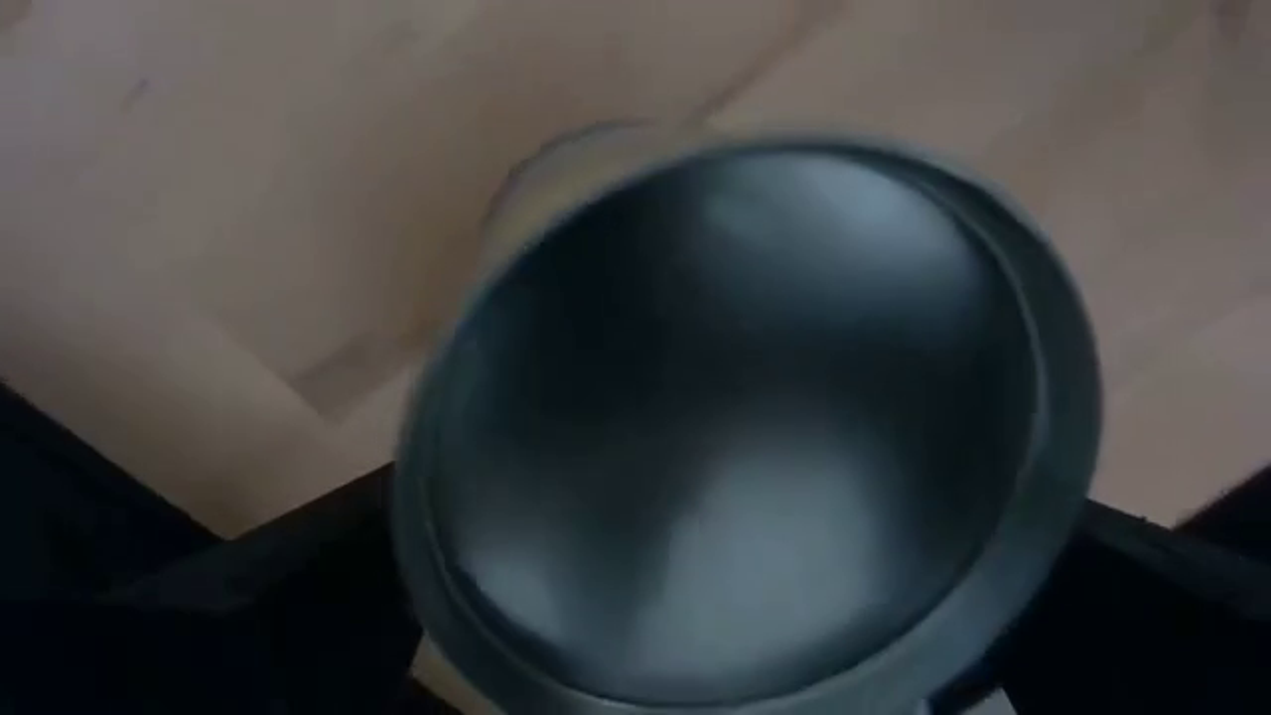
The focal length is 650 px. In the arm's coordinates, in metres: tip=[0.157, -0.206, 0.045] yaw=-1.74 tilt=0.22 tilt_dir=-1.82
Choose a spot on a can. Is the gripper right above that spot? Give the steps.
Can: at (755, 416)
Spot straight below the gripper: (699, 475)
Error right in the image ≈ -0.003 m
Error up in the image ≈ 0.026 m
Image right, in the arm's axes = (cos(yaw), sin(yaw)) = (cos(-1.74), sin(-1.74)) = (-0.168, -0.986)
Image up, in the arm's axes = (-sin(yaw), cos(yaw)) = (0.986, -0.168)
Move = error right × image right + error up × image up = -0.003 × (-0.168, -0.986) + 0.026 × (0.986, -0.168) = (0.026, -0.001) m
New position = tip + move = (0.157, -0.206) + (0.026, -0.001) = (0.183, -0.207) m
Distance to move = √(0.026² + (-0.001)²) = 0.026 m
Lined up (within 0.02 m)? 0.026 ≥ 0.02, so no
